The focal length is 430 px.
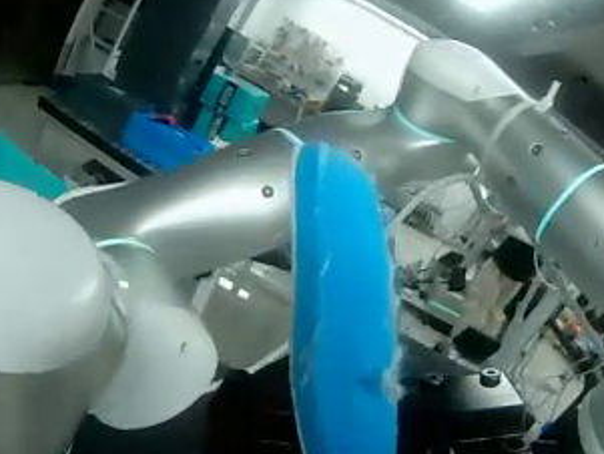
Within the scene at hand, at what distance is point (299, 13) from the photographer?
3.555 meters

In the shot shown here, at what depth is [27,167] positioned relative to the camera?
65.9 centimetres

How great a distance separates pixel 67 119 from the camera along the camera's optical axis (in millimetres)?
1212

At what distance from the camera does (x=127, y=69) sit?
5.252 ft

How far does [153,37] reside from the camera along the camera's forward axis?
156.1cm

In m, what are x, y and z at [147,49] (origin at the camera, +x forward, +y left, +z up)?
(1.573, 0.661, 0.705)

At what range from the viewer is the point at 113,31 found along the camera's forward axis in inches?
122.11

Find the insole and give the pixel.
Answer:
[342,326]

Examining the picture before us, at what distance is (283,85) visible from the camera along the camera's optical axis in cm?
367.0

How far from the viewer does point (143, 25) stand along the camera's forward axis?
61.38 inches
